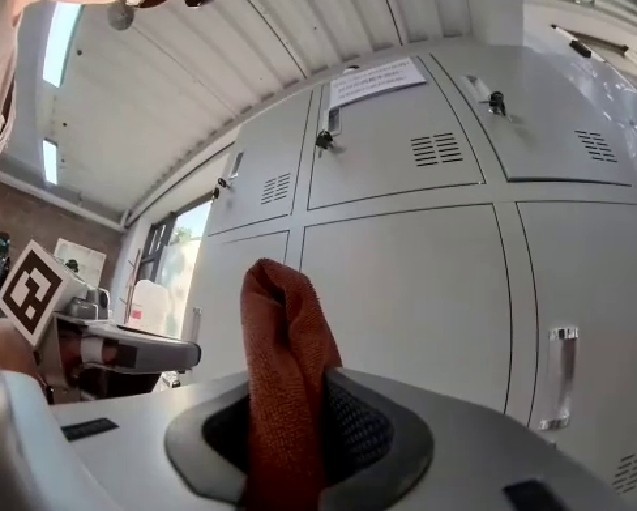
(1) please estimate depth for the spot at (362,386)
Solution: 0.076 m
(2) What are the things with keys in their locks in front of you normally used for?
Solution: They are lockers or cabinets, normally used for storing belongings securely.
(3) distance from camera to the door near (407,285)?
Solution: 0.216 m
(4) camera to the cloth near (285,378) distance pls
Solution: 0.077 m
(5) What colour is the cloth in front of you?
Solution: The cloth is a reddish-orange, rusty colour.
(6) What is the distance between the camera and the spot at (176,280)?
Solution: 2.035 m
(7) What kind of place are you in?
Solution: Indoors, in a room with metal lockers
